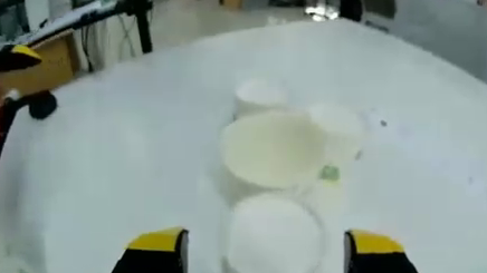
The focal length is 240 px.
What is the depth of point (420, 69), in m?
0.521
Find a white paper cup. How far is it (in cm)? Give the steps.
Pixel: (257, 96)
Edge pixels: (234, 101), (282, 90)
Size in pixels = √((282 - 234)² + (101 - 90)²) = 49 px
Real size ≈ 4.6 cm
Depth = focal length × real size / size in pixels = 240 × 4.6 / 49 = 22.5 cm
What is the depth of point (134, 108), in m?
0.336
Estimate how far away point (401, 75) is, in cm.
47.2
